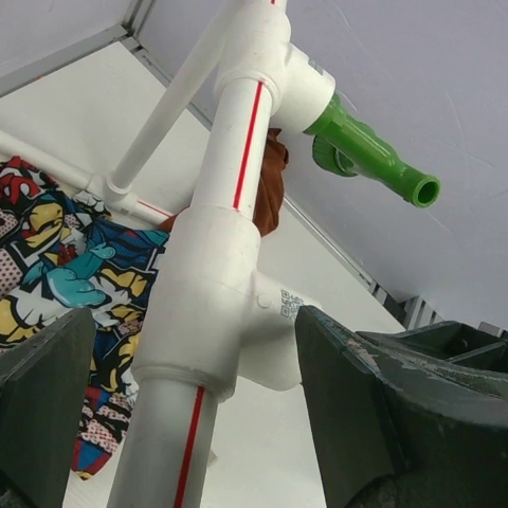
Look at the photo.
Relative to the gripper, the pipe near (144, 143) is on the left.
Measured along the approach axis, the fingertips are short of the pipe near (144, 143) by 308 millimetres.
